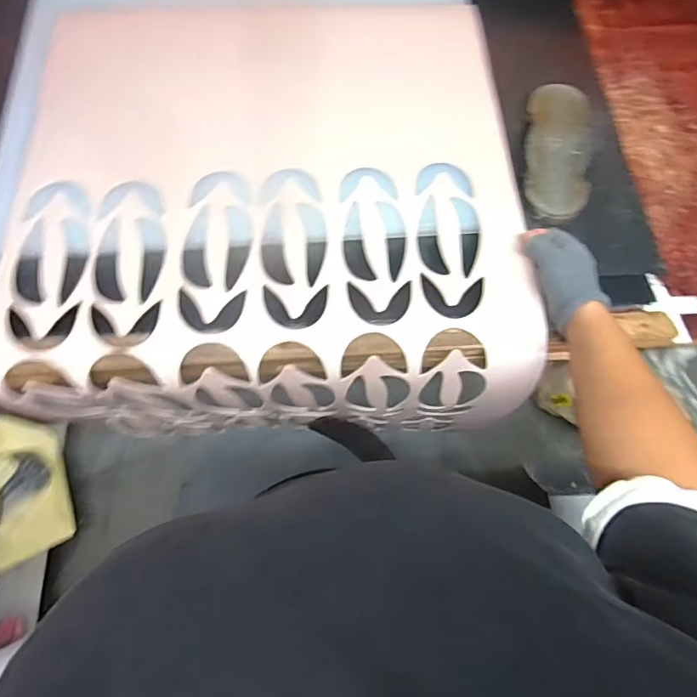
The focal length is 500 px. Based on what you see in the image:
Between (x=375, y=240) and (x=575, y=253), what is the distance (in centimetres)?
20.8

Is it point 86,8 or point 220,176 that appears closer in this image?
point 220,176

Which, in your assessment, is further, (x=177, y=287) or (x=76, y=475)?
(x=76, y=475)

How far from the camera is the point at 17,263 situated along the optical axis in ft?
1.743

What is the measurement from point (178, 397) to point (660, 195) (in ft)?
2.048

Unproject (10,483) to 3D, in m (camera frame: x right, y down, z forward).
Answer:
(-0.766, 0.300, 1.195)

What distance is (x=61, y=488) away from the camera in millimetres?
1199

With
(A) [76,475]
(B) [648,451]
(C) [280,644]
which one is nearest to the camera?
(C) [280,644]

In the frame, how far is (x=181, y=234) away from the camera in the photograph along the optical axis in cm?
54.0

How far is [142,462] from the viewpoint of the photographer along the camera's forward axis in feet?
4.425

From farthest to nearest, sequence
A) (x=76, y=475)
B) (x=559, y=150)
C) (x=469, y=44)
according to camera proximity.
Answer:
(x=76, y=475) → (x=469, y=44) → (x=559, y=150)

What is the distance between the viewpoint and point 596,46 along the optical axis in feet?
2.220

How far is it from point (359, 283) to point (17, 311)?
343mm

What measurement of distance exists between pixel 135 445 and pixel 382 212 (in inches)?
44.59

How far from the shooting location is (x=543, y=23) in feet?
2.542

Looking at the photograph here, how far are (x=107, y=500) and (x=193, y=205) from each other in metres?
1.115

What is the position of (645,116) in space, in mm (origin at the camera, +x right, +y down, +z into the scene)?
(404, -317, 631)

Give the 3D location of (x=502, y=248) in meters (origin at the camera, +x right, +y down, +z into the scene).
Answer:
(0.171, -0.112, 0.532)

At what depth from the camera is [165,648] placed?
197 millimetres

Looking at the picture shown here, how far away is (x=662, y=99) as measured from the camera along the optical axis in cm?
64.6

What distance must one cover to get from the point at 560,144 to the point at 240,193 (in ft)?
1.283

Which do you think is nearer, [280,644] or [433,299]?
[280,644]

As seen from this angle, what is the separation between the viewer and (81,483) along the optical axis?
1376 millimetres
